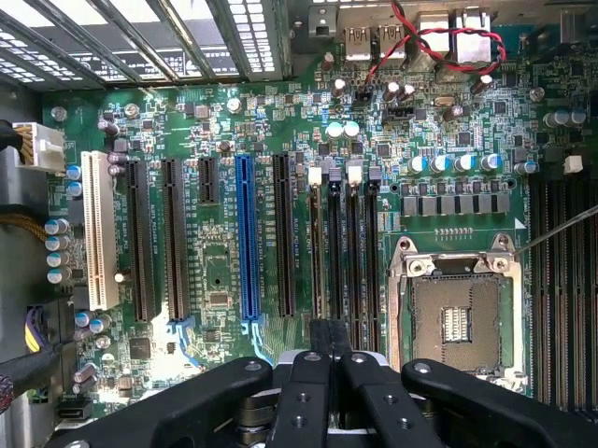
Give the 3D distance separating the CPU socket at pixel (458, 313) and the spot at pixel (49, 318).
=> Roughly 22.4 centimetres
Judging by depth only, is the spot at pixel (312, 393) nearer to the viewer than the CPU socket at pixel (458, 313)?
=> Yes
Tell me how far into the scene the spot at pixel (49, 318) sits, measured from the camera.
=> Roughly 19.1 centimetres
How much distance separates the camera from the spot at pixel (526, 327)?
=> Roughly 21.2 centimetres
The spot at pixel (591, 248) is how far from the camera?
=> Roughly 20.9 centimetres
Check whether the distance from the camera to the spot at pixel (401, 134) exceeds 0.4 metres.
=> No
